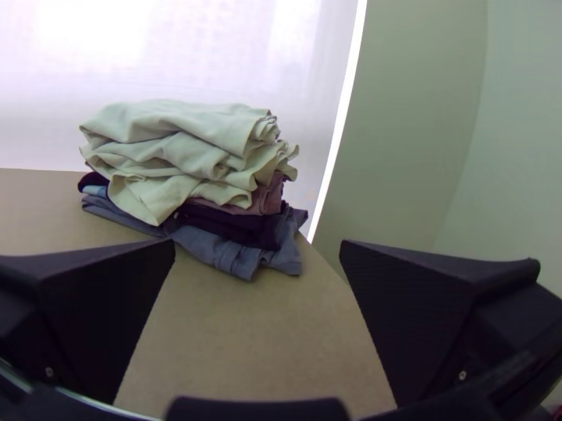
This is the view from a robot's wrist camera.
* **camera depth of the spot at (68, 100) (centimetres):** 40.8
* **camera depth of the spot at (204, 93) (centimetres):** 54.9
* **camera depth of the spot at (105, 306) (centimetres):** 5.7
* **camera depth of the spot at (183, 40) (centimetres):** 47.0
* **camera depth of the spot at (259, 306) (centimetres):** 26.4
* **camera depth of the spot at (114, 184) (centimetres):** 30.8
